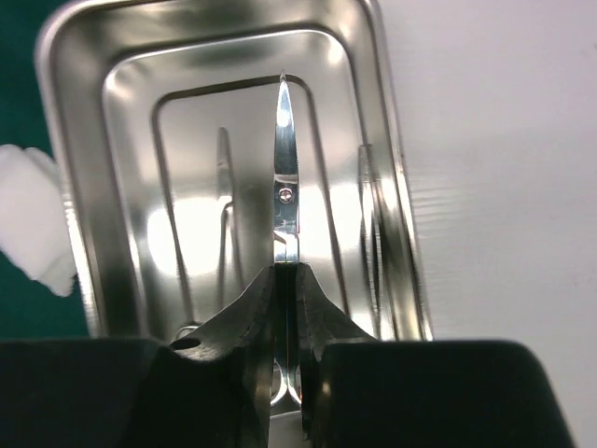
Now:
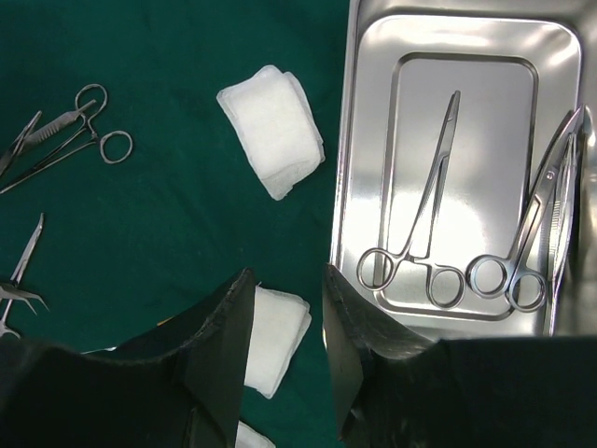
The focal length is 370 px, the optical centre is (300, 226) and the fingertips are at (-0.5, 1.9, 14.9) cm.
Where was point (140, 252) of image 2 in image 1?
out of view
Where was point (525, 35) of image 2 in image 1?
[283, 48]
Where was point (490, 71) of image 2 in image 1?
[254, 96]
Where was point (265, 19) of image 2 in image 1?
out of view
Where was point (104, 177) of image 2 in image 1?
out of view
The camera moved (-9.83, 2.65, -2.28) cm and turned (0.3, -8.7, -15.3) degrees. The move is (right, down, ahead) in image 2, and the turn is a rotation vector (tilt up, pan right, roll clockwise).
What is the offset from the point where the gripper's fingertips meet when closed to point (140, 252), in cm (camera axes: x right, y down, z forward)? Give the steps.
In image 1: out of view, so can't triangulate
Estimated depth: about 27.7 cm
Right of the camera = (x - centre x) * depth / focal length = (140 - 300) * 27.7 / 370 = -12.0 cm
Down from the camera = (y - centre y) * depth / focal length = (252 - 226) * 27.7 / 370 = 1.9 cm
From the fingertips = (right, down, depth) - fingertips = (-12.0, 1.9, 27.7) - (-0.5, 1.9, 14.9) = (-11.5, 0.0, 12.8) cm
Between the fingers? no
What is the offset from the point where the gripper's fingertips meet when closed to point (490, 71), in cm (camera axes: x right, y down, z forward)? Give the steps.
In image 1: (254, 96)
Lens distortion: small
With the camera's turn undone = (254, 96) rotated by (-0.3, 8.7, 15.3) degrees = (345, 98)
Parallax in x = 345 - 490 = -145 px
Pixels from centre = 345 - 300 = 45 px
Depth = (focal length * move right - pixels from centre * move ahead) / parallax = (370 * (-9.83) - 45 * (-2.28)) / (-145) = (-3637.1 - (-102.6)) / (-145) = -3534.5 / (-145) = 24.4 cm
Right of the camera: about 12.7 cm
Down from the camera: about -10.4 cm
From the fingertips = (right, down, depth) - fingertips = (12.7, -10.4, 24.4) - (-0.5, 1.9, 14.9) = (13.2, -12.3, 9.5) cm
Between the fingers? no
